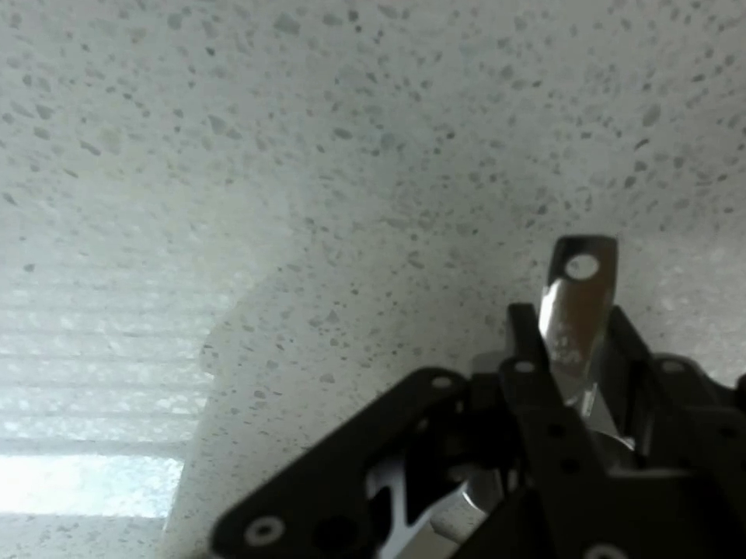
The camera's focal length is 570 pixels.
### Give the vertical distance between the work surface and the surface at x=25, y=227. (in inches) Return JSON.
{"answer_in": 0.0}

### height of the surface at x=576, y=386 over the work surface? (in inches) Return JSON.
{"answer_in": 1.5}

